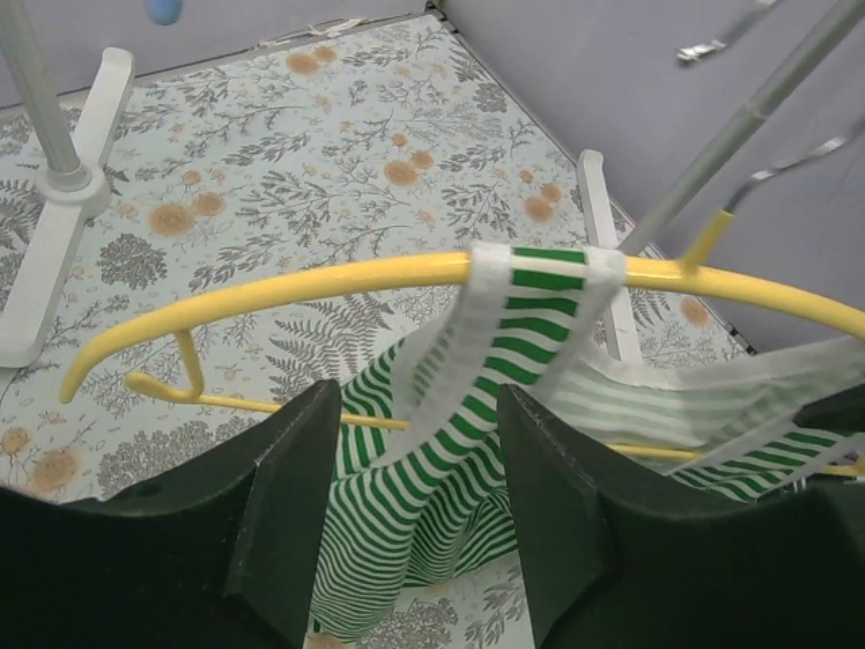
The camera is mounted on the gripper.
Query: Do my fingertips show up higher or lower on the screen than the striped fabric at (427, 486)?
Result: Higher.
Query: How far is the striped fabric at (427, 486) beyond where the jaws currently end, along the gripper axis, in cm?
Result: 0.6 cm.
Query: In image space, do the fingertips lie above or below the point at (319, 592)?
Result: Above.
